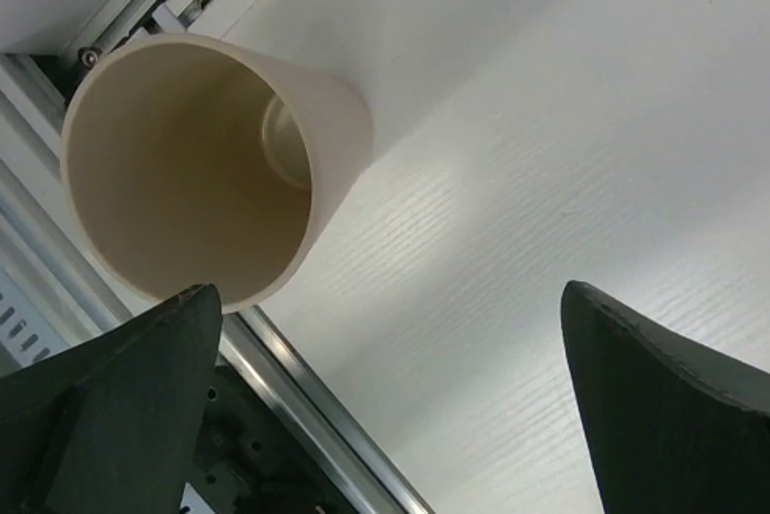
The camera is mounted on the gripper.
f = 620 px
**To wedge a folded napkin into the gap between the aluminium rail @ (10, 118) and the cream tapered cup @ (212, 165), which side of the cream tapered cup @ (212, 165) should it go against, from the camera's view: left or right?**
left

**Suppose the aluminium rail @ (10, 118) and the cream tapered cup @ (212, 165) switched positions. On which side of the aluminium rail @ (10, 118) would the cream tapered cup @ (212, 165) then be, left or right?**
left

